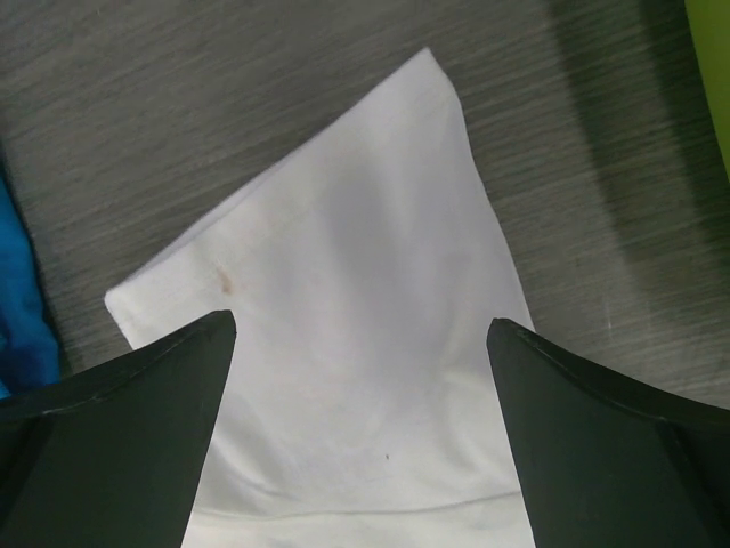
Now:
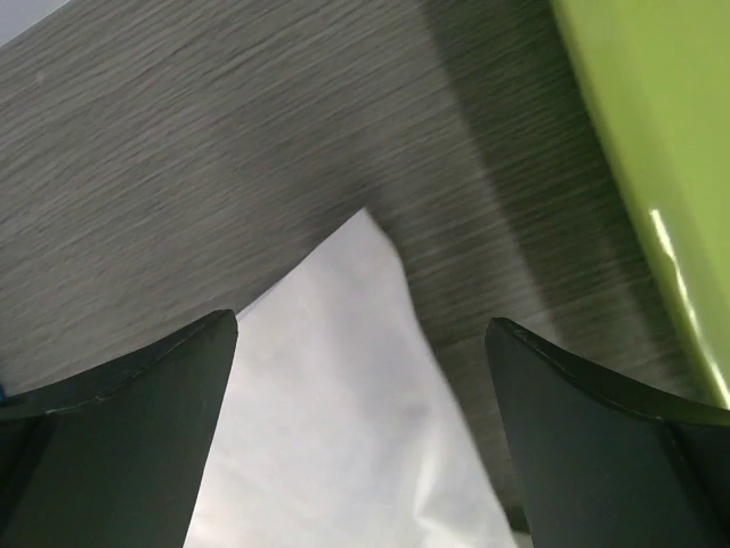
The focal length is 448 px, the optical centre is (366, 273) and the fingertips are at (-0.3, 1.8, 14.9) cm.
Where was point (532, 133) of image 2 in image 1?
out of view
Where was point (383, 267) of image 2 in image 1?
[437, 114]
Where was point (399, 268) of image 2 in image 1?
[457, 115]
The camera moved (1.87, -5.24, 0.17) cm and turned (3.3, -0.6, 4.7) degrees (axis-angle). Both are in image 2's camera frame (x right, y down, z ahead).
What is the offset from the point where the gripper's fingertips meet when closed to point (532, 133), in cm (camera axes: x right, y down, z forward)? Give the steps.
In image 1: out of view, so can't triangulate
Estimated depth: about 16.4 cm
Right of the camera = (x - centre x) * depth / focal length = (532 - 366) * 16.4 / 448 = 6.1 cm
Down from the camera = (y - centre y) * depth / focal length = (133 - 273) * 16.4 / 448 = -5.1 cm
Offset = (right, down, depth) - fingertips = (6.1, -5.1, 16.4) - (-0.3, 1.8, 14.9) = (6.4, -6.9, 1.5) cm
Would closing now pinch that exact spot? no
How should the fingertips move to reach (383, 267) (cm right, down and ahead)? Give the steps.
In image 1: (437, 114)
Lens distortion: small
Corrected for the turn = (437, 114) rotated by (-3.3, 0.6, -4.7) degrees = (428, 137)
Disparity in y = 137 - 267 = -130 px
Pixels from centre = 137 - 273 = -136 px
Depth = (focal length * move down - pixels from centre * move ahead) / disparity = (448 * (-5.24) - (-136) * 0.17) / (-130) = (-2347.52 - (-23.12)) / (-130) = -2324.4 / (-130) = 17.9 cm
Right of the camera = (x - centre x) * depth / focal length = (383 - 366) * 17.9 / 448 = 0.7 cm
Down from the camera = (y - centre y) * depth / focal length = (267 - 273) * 17.9 / 448 = -0.2 cm
Offset = (right, down, depth) - fingertips = (0.7, -0.2, 17.9) - (-0.3, 1.8, 14.9) = (1.0, -2.0, 3.0) cm
Would closing now pinch that exact spot? no
